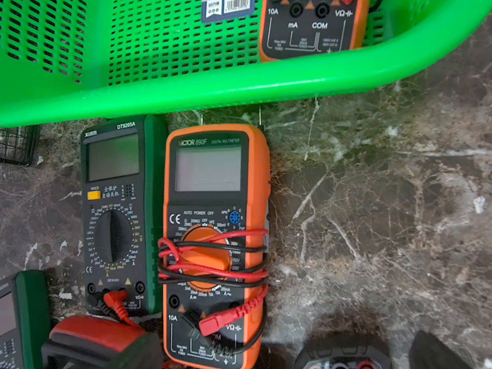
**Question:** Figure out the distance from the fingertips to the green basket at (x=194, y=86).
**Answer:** 12.5 cm.

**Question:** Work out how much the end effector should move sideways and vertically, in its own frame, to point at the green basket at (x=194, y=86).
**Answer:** Left: 4.9 cm, then up: 7.4 cm.

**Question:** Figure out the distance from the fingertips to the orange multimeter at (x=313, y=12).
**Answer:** 19.8 cm.

